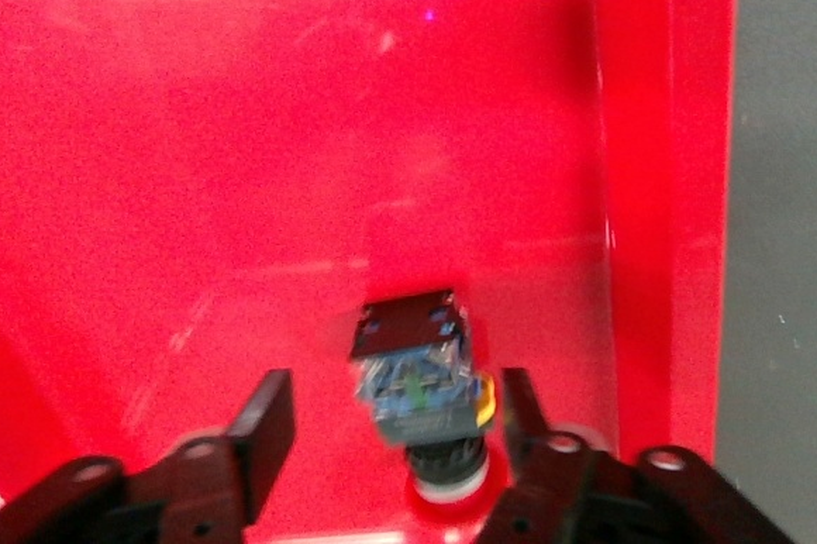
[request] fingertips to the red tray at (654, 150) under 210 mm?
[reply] yes
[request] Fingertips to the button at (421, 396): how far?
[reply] about 1.0 cm
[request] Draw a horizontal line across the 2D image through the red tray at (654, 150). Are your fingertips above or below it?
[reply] below
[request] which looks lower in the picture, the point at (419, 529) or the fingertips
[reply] the point at (419, 529)
